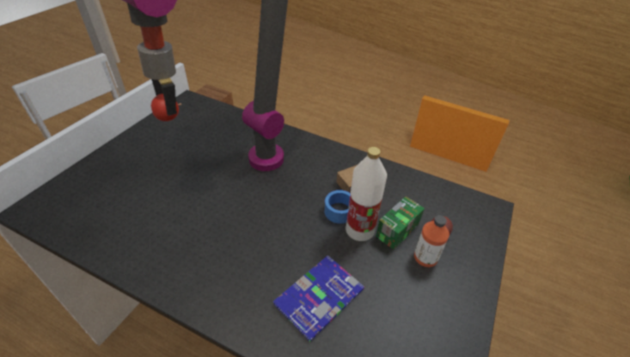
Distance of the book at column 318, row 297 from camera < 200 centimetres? Yes
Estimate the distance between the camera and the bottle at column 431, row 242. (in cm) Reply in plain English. Estimated at 99.0 centimetres.
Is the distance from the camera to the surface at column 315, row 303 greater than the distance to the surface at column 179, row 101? No
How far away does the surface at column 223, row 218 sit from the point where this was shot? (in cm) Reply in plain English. The camera is 117.2 centimetres from the surface at column 223, row 218.
